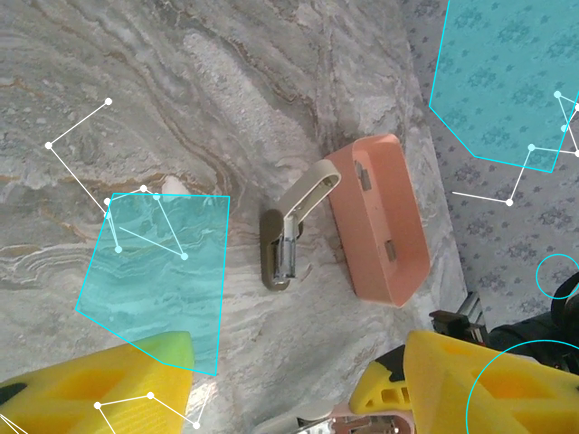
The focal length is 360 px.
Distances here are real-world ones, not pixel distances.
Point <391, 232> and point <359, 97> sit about 18.7 cm from each other.
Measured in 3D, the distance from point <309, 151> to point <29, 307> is 26.9 cm.
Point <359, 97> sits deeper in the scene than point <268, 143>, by 15.7 cm.
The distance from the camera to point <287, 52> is 36.6 cm.
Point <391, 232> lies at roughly 47.0 cm from the camera.
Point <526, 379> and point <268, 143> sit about 28.0 cm from each other.
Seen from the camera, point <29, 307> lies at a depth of 16.9 cm.
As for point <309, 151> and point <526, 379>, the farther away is point <309, 151>.
